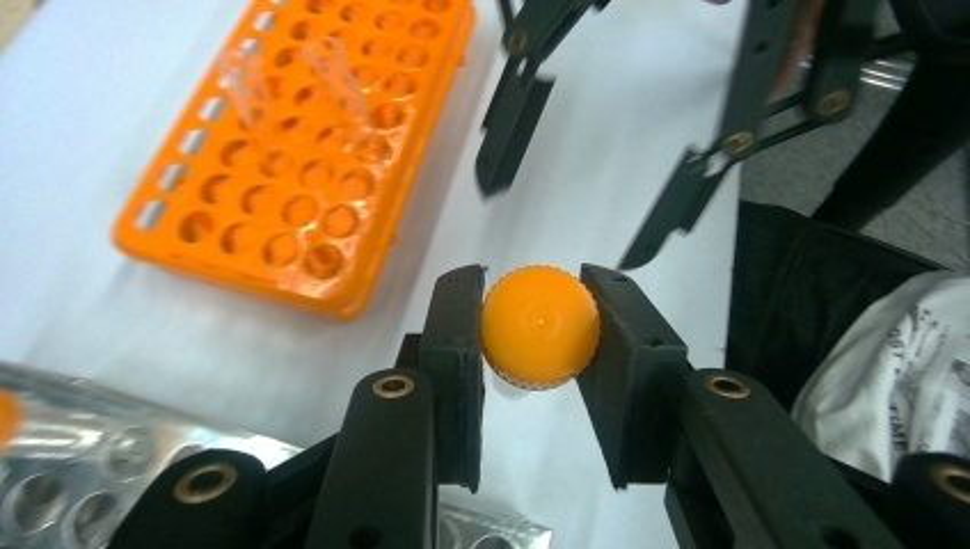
In a vertically flipped version of this photo, is the orange rack at (264,209) on the left or right? left
If a pan meant to centre the orange rack at (264,209) went the right way but far too far, which edge of the view would the orange rack at (264,209) drift toward, left or right? right
